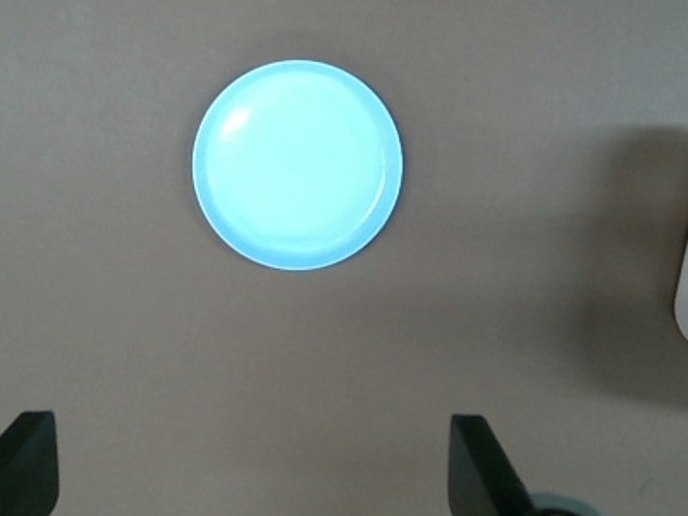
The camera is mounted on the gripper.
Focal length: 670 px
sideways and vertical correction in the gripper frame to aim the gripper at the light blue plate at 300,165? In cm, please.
1.5 cm to the right, then 5.4 cm up
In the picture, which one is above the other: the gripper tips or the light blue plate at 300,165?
the light blue plate at 300,165
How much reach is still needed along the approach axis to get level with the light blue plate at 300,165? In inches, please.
17.6 in
